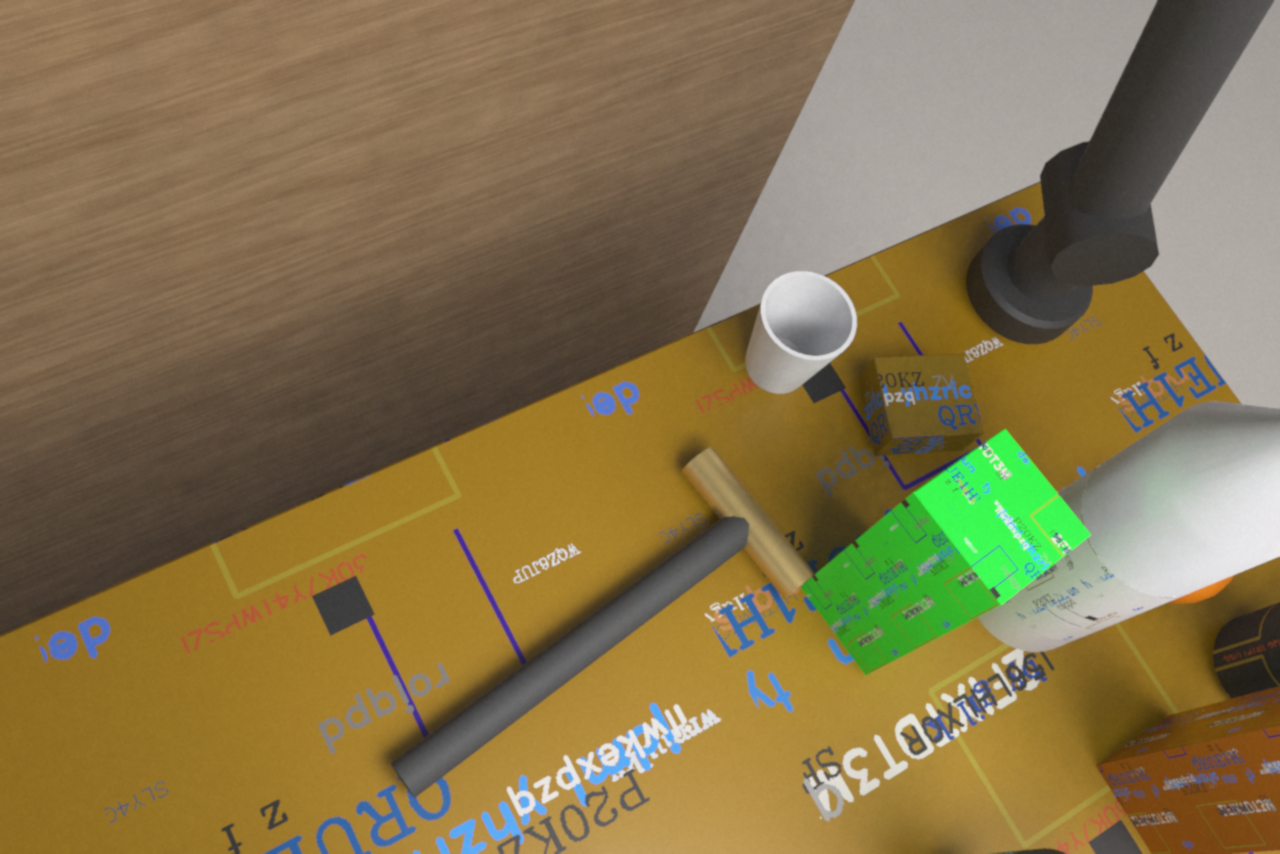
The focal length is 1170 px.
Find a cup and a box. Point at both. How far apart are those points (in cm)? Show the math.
Cup: pixel (801, 327), depth ≈ 84.4 cm
Box: pixel (945, 555), depth ≈ 62.0 cm
Gap across the image ≈ 14.7 cm
Depth gap = 84.4 - 62.0 = 22.4 cm
Total distance = √(gap across the image² + depth gap²) = √(14.7² + 22.4²) = 26.8 cm
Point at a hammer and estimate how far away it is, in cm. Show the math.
Location: (616, 620)
Opposite edges: (411, 794), (762, 509)
Size in pixels = √((762 - 411)² + (794 - 509)²) = 452 px
Real size ≈ 28.5 cm
Distance = focal length × real size / size in pixels = 1170 × 28.5 / 452 = 73.8 cm
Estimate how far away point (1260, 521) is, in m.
0.58
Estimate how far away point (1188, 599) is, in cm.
79.7
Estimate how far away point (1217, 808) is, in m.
0.69
